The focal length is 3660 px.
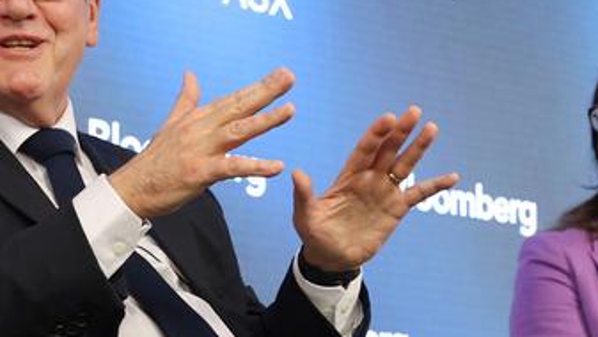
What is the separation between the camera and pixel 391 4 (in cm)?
951

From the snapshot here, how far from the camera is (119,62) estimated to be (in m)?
8.36

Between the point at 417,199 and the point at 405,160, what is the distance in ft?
0.21

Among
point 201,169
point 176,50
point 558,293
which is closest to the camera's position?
point 201,169

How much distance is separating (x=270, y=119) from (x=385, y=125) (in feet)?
1.29

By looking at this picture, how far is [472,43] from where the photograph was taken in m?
9.82

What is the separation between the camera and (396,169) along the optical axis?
533 cm

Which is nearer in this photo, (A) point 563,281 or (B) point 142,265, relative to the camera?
(B) point 142,265

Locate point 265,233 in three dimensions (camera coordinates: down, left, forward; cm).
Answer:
(16, 8, 879)

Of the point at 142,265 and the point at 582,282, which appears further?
the point at 582,282

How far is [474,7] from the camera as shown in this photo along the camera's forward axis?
32.4 ft

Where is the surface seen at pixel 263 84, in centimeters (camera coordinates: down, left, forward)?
(-11, 5, 478)

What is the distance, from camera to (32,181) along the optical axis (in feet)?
17.5

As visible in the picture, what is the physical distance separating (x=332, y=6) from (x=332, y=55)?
13 centimetres

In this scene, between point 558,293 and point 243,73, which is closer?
point 558,293

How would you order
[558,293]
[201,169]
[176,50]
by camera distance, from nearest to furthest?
[201,169] → [558,293] → [176,50]

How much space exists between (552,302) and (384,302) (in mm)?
2058

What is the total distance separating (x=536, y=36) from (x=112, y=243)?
5431mm

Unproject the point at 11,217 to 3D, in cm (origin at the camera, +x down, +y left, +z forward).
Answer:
(7, 41, 519)

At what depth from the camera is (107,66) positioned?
8.31 metres

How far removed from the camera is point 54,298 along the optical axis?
4675 millimetres

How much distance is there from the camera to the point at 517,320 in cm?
732

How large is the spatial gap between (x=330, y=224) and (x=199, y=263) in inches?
17.3
